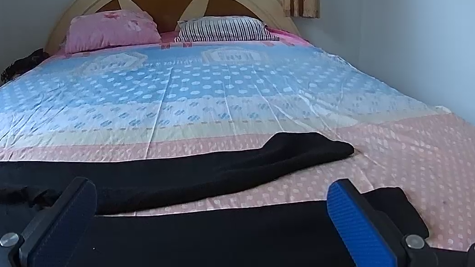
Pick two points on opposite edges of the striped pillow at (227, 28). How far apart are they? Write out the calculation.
True span ≈ 55.8 cm
Opposite edges: (179, 29), (267, 28)
Span in the image = √((267 − 179)² + (29 − 28)²) = 88 px
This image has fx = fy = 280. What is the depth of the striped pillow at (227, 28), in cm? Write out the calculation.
Distance = focal length × true span / span in the image = 280 × 55.8 / 88 = 177.5 cm
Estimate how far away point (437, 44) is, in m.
1.254
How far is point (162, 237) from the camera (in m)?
0.340
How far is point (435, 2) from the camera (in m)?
1.206
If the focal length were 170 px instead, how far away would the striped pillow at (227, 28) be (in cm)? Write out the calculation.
Distance = focal length × true span / span in the image = 170 × 55.8 / 88 = 107.8 cm
